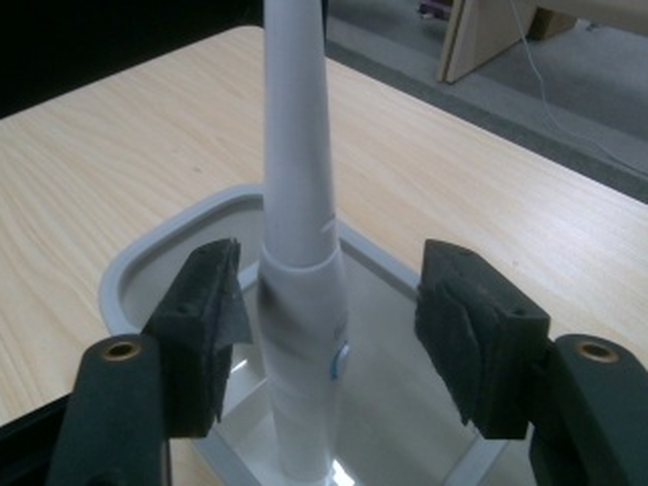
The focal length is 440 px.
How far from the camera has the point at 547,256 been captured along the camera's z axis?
11.57 inches

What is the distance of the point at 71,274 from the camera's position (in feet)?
0.87

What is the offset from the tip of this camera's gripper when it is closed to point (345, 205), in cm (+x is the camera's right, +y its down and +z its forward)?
(1.5, -3.6, 20.6)

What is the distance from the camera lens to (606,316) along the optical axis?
265 millimetres

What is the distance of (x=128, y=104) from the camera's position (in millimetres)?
396

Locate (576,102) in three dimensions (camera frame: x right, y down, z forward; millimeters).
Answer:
(876, -493, 1606)

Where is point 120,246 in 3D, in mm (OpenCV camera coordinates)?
(-136, 2, 283)

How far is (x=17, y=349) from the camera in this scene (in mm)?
231

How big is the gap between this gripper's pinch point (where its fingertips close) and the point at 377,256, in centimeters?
3.4

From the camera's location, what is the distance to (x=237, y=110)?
0.39 metres

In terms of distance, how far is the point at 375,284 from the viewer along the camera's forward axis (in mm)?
147

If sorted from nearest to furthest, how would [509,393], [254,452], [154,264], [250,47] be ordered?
[509,393] < [154,264] < [254,452] < [250,47]

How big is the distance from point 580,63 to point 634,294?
1.85 metres

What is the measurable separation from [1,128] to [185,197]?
0.20 metres

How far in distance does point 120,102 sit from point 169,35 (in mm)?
213

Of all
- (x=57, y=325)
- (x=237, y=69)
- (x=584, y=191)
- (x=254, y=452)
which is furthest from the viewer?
(x=237, y=69)

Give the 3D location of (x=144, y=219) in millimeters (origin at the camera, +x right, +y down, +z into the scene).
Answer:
(-126, -16, 299)

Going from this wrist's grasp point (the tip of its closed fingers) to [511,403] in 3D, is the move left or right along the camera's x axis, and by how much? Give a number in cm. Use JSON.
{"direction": "right", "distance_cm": 3.2}

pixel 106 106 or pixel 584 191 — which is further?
pixel 106 106

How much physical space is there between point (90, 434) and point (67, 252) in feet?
0.88

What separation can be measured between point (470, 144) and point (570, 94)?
1550 mm

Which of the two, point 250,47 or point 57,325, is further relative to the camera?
point 250,47

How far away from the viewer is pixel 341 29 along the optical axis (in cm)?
195.2

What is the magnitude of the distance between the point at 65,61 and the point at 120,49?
68mm

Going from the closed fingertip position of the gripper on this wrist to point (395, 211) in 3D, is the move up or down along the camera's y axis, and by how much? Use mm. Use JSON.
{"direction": "up", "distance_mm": 31}

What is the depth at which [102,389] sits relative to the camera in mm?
56

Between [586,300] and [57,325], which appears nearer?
[57,325]
